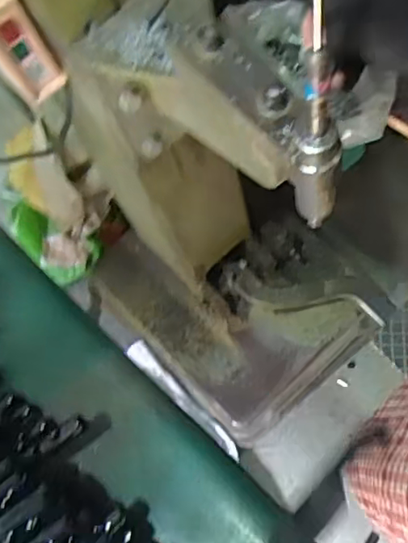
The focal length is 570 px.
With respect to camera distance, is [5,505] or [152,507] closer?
[5,505]

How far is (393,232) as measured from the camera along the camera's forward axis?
1374mm

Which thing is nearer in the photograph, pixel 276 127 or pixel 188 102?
pixel 276 127

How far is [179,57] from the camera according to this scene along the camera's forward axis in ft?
1.732

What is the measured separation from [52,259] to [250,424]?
0.568m

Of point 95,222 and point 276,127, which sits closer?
point 276,127

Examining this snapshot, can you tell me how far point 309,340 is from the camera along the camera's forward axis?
1174 mm

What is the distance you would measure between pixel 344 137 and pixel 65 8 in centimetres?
27.5

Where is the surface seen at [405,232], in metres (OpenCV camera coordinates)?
(0.496, -0.095, 1.369)

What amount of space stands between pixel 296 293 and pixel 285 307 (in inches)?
1.49

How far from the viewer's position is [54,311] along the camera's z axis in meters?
0.545

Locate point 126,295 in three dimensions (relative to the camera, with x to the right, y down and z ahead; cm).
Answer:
(-15.6, 5.8, 125.4)

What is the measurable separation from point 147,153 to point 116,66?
15.2 cm

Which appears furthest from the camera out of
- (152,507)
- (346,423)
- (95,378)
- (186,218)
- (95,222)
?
(95,222)

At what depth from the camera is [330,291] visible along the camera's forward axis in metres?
1.137

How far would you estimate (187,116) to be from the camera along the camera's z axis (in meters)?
0.643

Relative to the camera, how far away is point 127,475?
1.537 feet

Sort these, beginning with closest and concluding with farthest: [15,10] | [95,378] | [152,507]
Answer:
[152,507]
[95,378]
[15,10]

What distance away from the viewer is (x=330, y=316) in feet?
3.848

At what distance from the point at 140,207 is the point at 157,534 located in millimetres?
720

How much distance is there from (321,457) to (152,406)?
0.794 meters

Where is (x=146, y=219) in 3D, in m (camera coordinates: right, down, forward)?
(-0.098, -0.088, 1.105)

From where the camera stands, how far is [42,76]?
63.4cm
